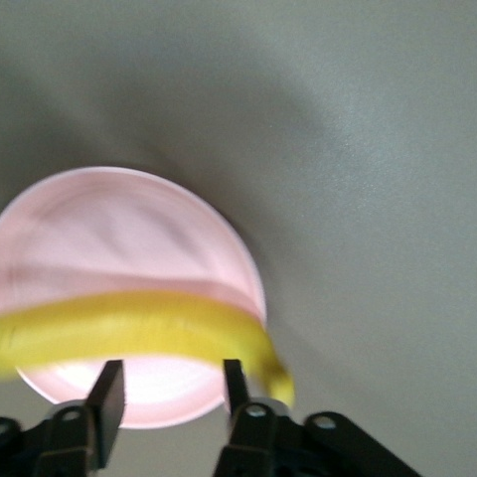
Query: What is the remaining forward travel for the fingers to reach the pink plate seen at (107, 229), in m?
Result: 0.114m
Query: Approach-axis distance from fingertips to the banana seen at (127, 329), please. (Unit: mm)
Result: 46mm
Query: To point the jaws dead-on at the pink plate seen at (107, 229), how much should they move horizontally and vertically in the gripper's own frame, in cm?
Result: left: 5.1cm, up: 5.5cm
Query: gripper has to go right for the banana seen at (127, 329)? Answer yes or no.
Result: no
